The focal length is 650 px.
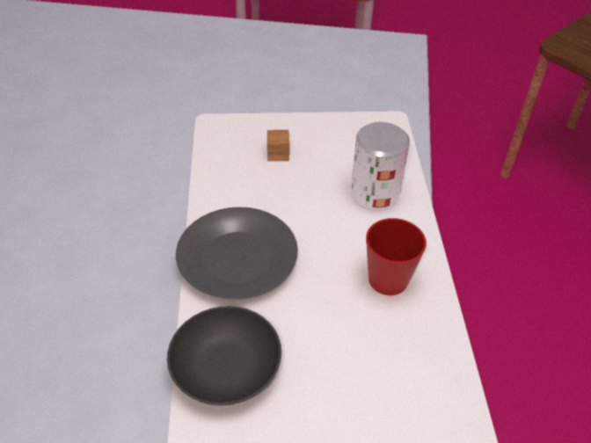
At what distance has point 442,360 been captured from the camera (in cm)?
77.0

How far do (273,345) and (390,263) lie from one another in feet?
0.56

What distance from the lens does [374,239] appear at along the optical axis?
2.711ft

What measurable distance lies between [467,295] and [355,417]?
1.05 metres

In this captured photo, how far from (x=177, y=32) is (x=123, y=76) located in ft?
0.56

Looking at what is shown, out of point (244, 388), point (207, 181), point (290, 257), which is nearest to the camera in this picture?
point (244, 388)

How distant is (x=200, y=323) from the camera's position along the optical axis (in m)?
0.78

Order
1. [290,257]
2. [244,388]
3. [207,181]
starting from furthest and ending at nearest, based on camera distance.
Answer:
[207,181] > [290,257] > [244,388]

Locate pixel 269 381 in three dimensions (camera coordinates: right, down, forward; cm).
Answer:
(-2.8, 17.6, 71.3)

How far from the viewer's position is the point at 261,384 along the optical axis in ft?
2.38

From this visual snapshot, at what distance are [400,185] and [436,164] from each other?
3.842ft

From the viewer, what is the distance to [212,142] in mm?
1038

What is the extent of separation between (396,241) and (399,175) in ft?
0.36

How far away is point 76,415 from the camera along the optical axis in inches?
28.25

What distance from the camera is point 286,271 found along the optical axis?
0.84 m

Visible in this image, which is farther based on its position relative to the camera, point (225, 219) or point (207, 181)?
point (207, 181)

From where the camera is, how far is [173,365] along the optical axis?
2.408 ft

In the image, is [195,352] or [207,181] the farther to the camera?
[207,181]

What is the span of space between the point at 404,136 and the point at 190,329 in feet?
1.26

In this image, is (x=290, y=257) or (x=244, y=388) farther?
(x=290, y=257)

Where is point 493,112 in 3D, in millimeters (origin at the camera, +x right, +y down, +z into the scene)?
(690, -378, 2242)

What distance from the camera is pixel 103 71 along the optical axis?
1170 mm

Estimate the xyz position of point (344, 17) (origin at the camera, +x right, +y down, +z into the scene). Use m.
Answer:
(0.201, -0.843, 2.669)
